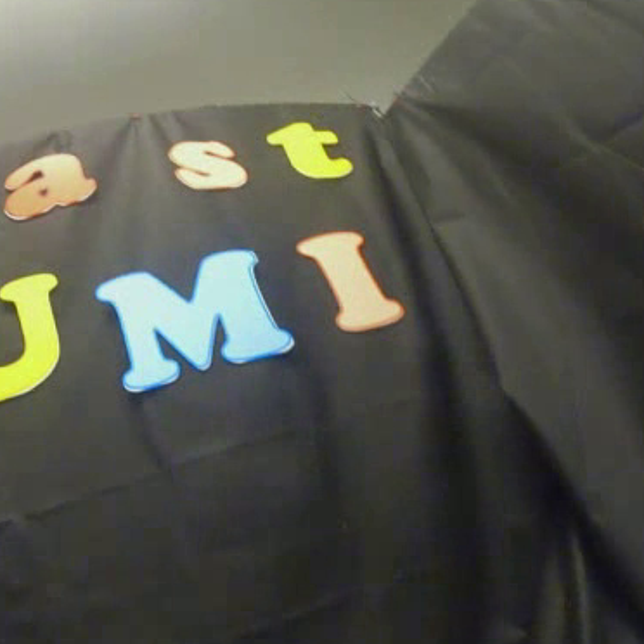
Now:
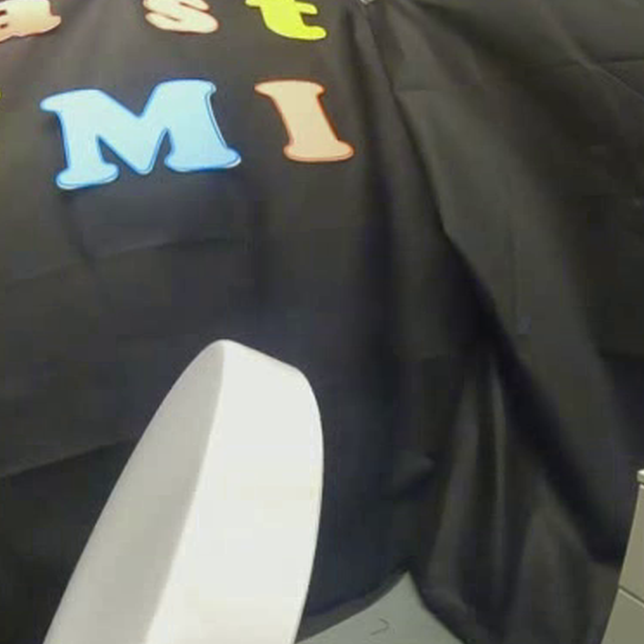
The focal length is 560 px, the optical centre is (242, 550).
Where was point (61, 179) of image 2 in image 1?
[127, 380]
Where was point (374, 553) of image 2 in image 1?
out of view
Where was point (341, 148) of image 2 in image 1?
[391, 307]
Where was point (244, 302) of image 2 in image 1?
[317, 500]
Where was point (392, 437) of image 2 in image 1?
[483, 611]
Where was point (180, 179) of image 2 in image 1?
[239, 371]
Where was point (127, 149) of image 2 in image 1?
[184, 342]
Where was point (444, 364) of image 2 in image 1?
[524, 530]
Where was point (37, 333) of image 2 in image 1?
[123, 540]
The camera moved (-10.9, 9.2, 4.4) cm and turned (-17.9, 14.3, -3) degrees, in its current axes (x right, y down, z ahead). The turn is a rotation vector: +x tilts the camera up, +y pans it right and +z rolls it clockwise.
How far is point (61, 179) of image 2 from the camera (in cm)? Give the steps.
Match in image 1: (127, 380)
Lens distortion: too large to triangulate
Depth by eye ≈ 77.2 cm
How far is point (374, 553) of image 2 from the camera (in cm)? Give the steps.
Match in image 1: out of view, so can't triangulate
Depth by eye ≈ 140.7 cm
